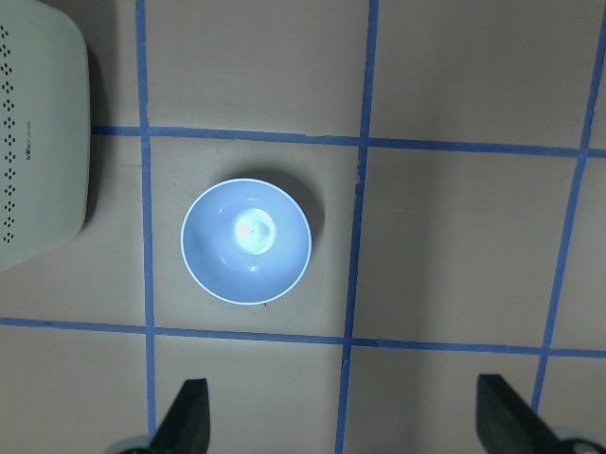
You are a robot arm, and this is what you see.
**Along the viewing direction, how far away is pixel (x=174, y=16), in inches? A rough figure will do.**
18in.

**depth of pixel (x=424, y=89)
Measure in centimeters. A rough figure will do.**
46cm.

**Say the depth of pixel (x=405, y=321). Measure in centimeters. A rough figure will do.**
52cm.

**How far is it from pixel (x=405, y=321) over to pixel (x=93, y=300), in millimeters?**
368mm.

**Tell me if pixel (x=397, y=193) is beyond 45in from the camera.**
No.

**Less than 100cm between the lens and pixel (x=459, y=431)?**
Yes.

